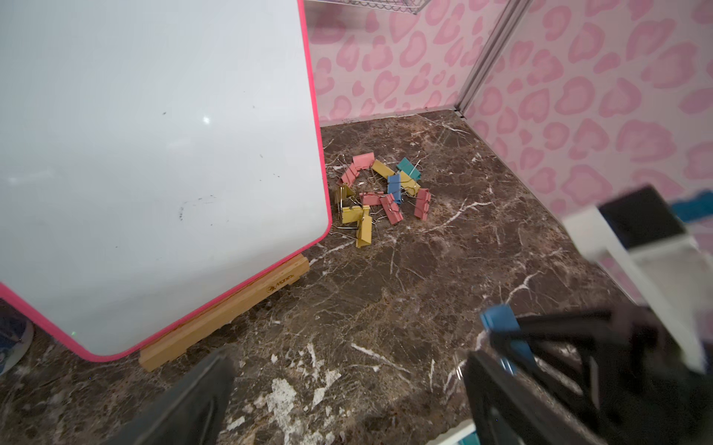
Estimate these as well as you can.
(1) In a straight line, how far is the yellow clip at x=380, y=167 from the fingertips?
Solution: Approximately 0.445 meters.
(2) From the wrist camera view, how far is the wooden easel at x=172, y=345 from the fingertips?
Solution: Approximately 0.241 meters.
